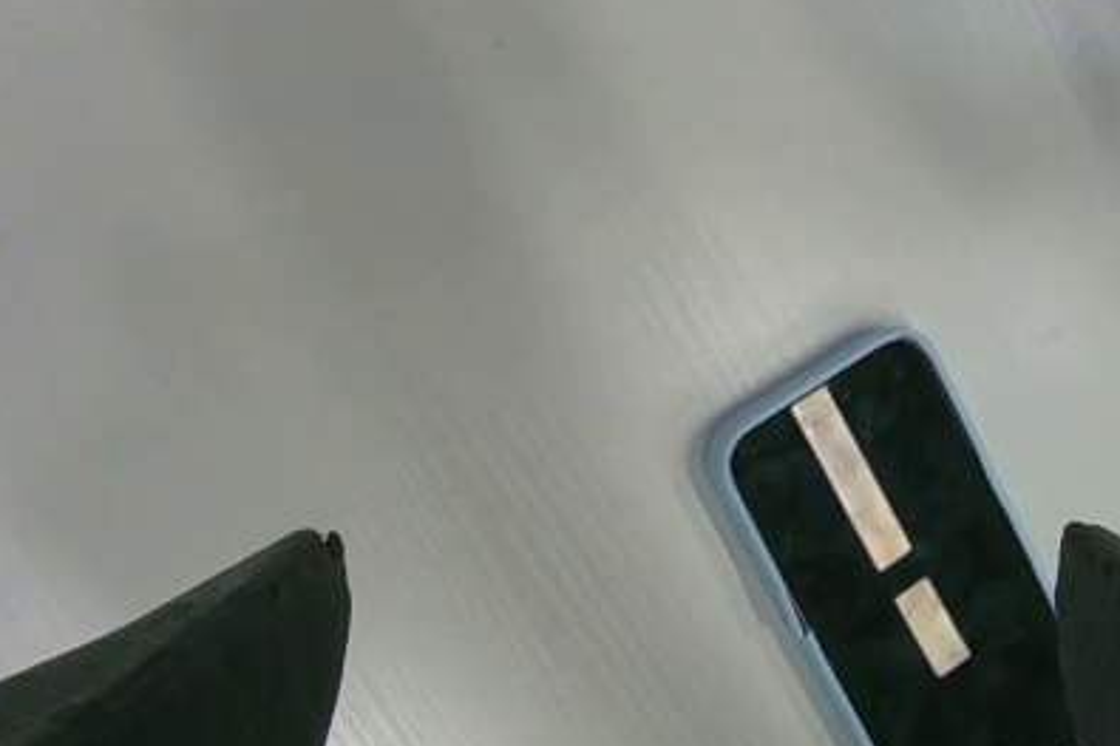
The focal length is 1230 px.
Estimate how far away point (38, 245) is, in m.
0.282
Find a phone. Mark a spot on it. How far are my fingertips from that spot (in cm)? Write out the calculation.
Where the fingertips would meet: at (694, 551), depth ≈ 14.9 cm
Phone: at (871, 523), depth ≈ 34.7 cm
Ahead = object depth - fingertip depth = 34.7 - 14.9 = 19.8 cm
Right of the fingertips ≈ 4.7 cm
Down from the fingertips ≈ 1.7 cm
Straight-line distance = √(ahead² + right² + down²) = √(19.8² + 4.7² + 1.7²) = 20.4 cm
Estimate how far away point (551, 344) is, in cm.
32.4
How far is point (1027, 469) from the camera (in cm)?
37.7
